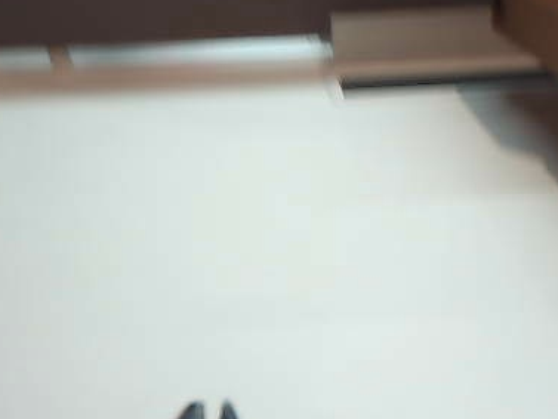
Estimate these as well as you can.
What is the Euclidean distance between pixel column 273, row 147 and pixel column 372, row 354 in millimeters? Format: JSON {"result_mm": 258}
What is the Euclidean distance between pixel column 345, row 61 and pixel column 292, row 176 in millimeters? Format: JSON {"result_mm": 276}
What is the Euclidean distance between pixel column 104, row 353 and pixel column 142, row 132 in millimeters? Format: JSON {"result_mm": 289}
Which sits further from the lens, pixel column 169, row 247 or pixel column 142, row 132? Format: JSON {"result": "pixel column 142, row 132"}
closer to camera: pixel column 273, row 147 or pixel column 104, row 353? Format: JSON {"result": "pixel column 104, row 353"}
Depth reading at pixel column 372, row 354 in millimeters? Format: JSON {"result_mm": 353}
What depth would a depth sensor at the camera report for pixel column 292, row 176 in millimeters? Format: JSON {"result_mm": 524}
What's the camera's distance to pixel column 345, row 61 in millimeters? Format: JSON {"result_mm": 752}
